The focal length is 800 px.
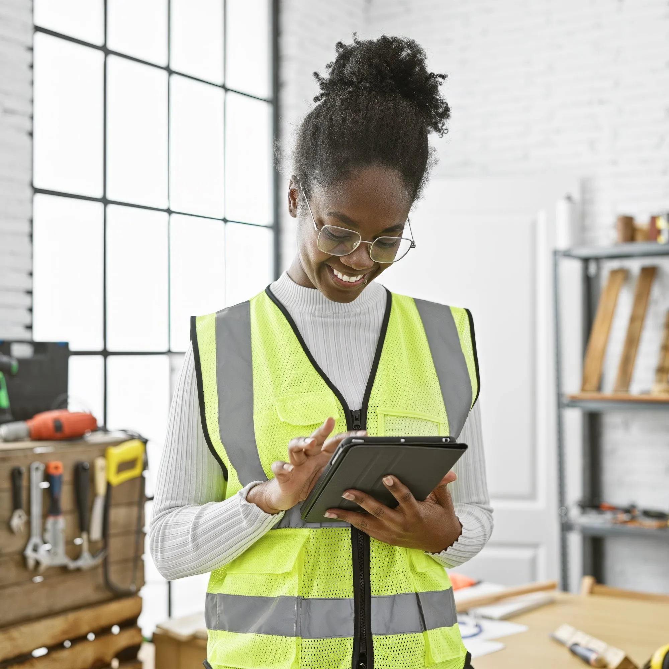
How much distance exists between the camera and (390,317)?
4.50 ft

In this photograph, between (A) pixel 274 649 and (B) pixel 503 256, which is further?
(B) pixel 503 256

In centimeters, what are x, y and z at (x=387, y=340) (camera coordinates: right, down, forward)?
(9, 1, 133)

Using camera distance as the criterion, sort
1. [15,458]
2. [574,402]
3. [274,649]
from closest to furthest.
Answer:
[274,649], [15,458], [574,402]

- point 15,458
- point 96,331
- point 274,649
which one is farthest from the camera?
point 96,331

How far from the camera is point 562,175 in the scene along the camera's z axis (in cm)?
423

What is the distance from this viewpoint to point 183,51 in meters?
3.86

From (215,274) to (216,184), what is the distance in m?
0.46

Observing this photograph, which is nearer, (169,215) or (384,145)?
(384,145)

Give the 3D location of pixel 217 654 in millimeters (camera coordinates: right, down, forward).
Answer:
(-176, 481, 1201)

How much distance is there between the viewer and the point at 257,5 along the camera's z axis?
4.29 meters

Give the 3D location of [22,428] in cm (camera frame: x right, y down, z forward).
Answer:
(-86, 26, 221)

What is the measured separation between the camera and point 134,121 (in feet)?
11.6

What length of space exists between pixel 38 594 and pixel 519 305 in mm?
2848

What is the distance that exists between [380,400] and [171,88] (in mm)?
2945

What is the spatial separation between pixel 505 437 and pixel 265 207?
1791mm

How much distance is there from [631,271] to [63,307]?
111 inches

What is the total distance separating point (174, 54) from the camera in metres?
3.80

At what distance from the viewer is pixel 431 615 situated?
1.22 meters

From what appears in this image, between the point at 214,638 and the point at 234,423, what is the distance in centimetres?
33

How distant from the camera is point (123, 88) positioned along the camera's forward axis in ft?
11.5

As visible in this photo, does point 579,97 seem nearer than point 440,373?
No

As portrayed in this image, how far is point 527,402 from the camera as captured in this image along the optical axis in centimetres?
417
